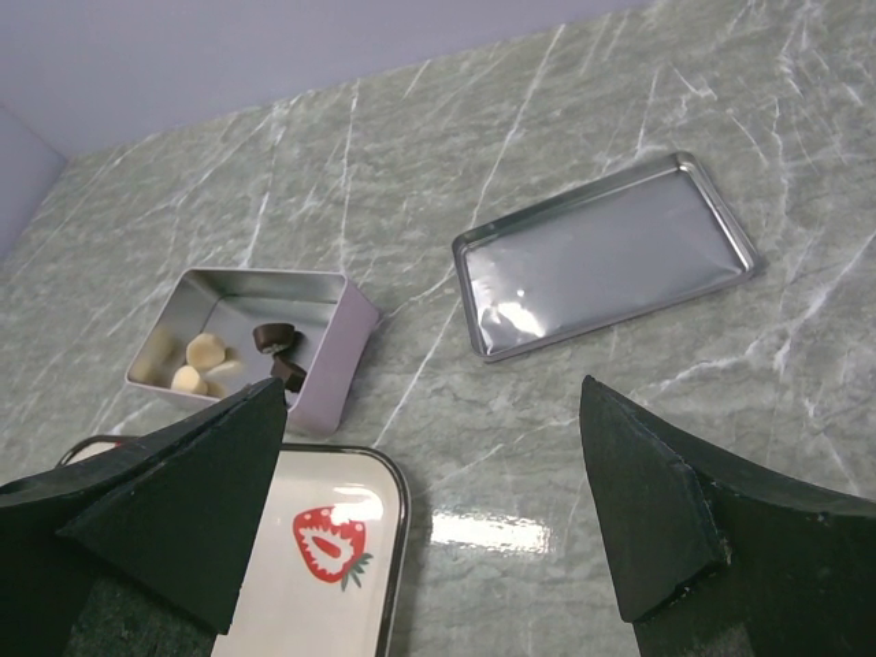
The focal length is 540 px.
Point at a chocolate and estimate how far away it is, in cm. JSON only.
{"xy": [275, 338], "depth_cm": 43.9}
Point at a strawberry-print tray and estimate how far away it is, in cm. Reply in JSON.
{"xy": [320, 582], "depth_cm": 34.0}
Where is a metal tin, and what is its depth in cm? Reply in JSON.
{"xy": [223, 301], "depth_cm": 51.6}
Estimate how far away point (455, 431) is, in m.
0.363
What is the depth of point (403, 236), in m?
0.476
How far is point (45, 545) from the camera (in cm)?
6.2
